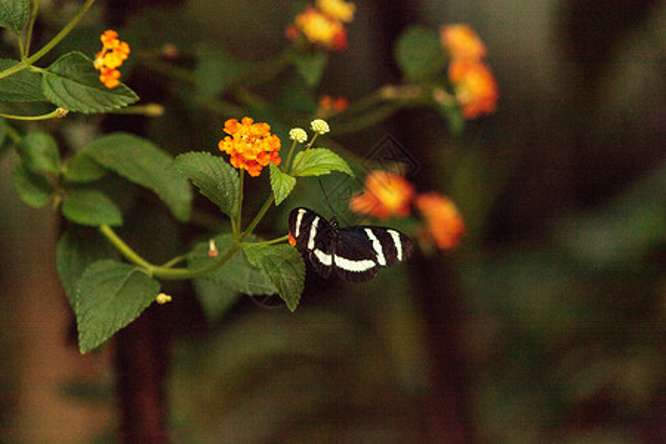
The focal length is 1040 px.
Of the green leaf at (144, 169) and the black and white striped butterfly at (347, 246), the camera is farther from the green leaf.
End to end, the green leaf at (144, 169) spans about 7 centimetres.
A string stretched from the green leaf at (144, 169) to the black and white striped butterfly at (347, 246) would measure 16 centimetres.
